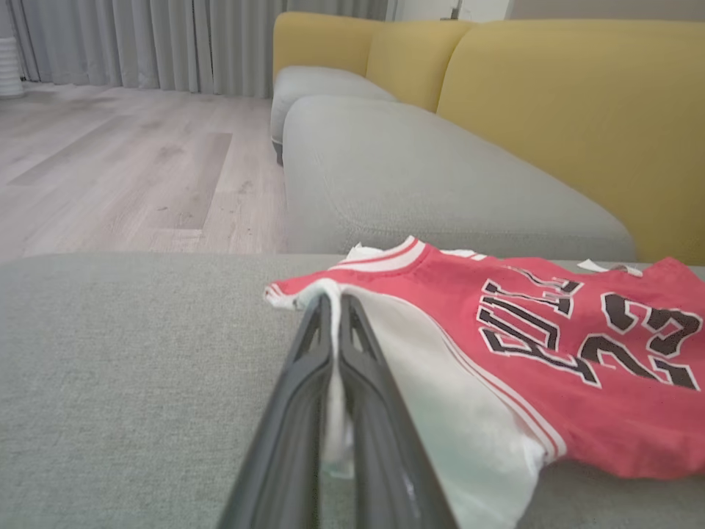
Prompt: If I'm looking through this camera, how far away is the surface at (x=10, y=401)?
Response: The picture puts the surface at (x=10, y=401) at a depth of 17.6 cm.

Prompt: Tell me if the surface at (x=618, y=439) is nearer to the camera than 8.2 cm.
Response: no

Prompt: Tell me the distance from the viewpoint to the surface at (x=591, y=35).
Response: From the lens, the surface at (x=591, y=35) is about 82.5 cm away.

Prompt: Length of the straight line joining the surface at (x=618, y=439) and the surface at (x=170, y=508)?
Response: Going straight from the surface at (x=618, y=439) to the surface at (x=170, y=508) covers 20.6 cm.

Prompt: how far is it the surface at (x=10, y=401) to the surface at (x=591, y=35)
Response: Measured in 3D, the distance from the surface at (x=10, y=401) to the surface at (x=591, y=35) is 113.6 cm.

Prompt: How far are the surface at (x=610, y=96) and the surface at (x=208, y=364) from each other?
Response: The direct distance between the surface at (x=610, y=96) and the surface at (x=208, y=364) works out to 90.3 cm.

